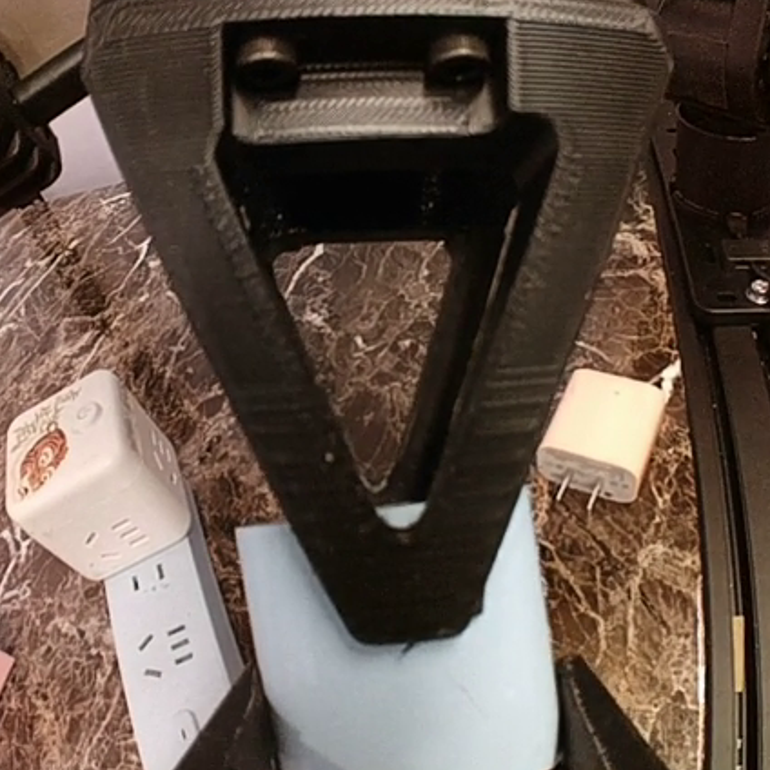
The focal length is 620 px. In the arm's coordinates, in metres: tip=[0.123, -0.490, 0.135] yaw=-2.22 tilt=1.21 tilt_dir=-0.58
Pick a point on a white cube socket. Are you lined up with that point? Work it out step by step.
White cube socket: at (89, 476)
Spot straight below the gripper: (424, 690)
Error right in the image ≈ -0.124 m
Error up in the image ≈ 0.083 m
Image right, in the arm's axes = (cos(yaw), sin(yaw)) = (cos(-2.22), sin(-2.22)) = (-0.605, -0.797)
Image up, in the arm's axes = (-sin(yaw), cos(yaw)) = (0.797, -0.605)
Move = error right × image right + error up × image up = -0.124 × (-0.605, -0.797) + 0.083 × (0.797, -0.605) = (0.141, 0.049) m
New position = tip + move = (0.123, -0.490) + (0.141, 0.049) = (0.264, -0.441) m
Distance to move = √(0.141² + 0.049²) = 0.149 m
Lined up (within 0.02 m)? 0.149 ≥ 0.02, so no
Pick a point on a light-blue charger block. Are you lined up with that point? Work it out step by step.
Light-blue charger block: at (389, 667)
Spot straight below the gripper: (424, 690)
Error right in the image ≈ 0.000 m
Error up in the image ≈ -0.002 m
Image right, in the arm's axes = (cos(yaw), sin(yaw)) = (cos(-2.22), sin(-2.22)) = (-0.605, -0.797)
Image up, in the arm's axes = (-sin(yaw), cos(yaw)) = (0.797, -0.605)
Move = error right × image right + error up × image up = 0.000 × (-0.605, -0.797) + (-0.002) × (0.797, -0.605) = (-0.002, 0.001) m
New position = tip + move = (0.123, -0.490) + (-0.002, 0.001) = (0.121, -0.489) m
Distance to move = √((-0.002)² + 0.001²) = 0.002 m
Lined up (within 0.02 m)? 0.002 < 0.02, so yes
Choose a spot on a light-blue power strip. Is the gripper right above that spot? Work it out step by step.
Light-blue power strip: at (171, 649)
Spot straight below the gripper: (424, 690)
Error right in the image ≈ -0.113 m
Error up in the image ≈ 0.041 m
Image right, in the arm's axes = (cos(yaw), sin(yaw)) = (cos(-2.22), sin(-2.22)) = (-0.605, -0.797)
Image up, in the arm's axes = (-sin(yaw), cos(yaw)) = (0.797, -0.605)
Move = error right × image right + error up × image up = -0.113 × (-0.605, -0.797) + 0.041 × (0.797, -0.605) = (0.101, 0.065) m
New position = tip + move = (0.123, -0.490) + (0.101, 0.065) = (0.224, -0.425) m
Distance to move = √(0.101² + 0.065²) = 0.120 m
Lined up (within 0.02 m)? 0.120 ≥ 0.02, so no
